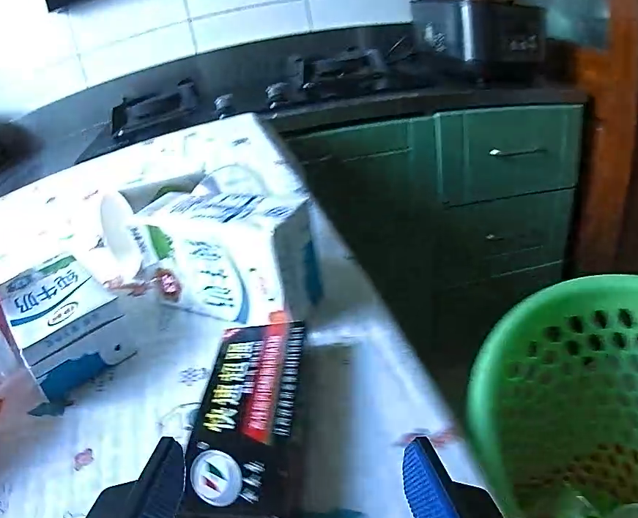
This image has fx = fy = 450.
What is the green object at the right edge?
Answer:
A plastic basket with holes
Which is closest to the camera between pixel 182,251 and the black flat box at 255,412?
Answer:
black flat box at 255,412
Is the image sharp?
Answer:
No, it looks somewhat blurry, and the upper left is very bright.
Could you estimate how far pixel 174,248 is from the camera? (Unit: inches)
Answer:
10.0
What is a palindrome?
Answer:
It is a word or phrase that reads the same forwards and backwards, such as "level".
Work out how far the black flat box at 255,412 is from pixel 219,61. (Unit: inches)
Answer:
47.8
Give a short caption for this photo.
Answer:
Gripper reaching over a kitchen table
